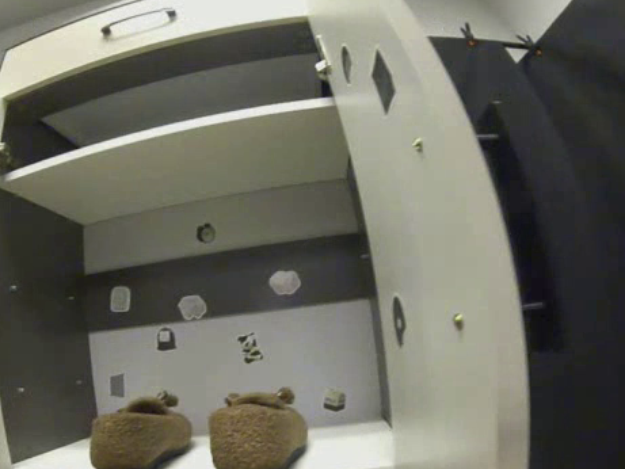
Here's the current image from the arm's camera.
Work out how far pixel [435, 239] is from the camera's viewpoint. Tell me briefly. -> The depth is 20.7 cm.
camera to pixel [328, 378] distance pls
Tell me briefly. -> Approximately 67.1 cm.
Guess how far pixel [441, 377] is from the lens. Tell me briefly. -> That's 21.2 cm.
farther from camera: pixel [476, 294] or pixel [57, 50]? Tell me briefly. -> Pixel [57, 50] is deeper.
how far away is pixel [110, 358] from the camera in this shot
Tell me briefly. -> Approximately 67.3 cm.
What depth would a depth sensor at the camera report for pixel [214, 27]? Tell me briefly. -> It's roughly 49.7 cm from the lens.
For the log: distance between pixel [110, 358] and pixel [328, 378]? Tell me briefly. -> The distance is about 39.0 cm.
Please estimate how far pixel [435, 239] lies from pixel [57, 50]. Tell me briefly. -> Just about 61.4 cm.
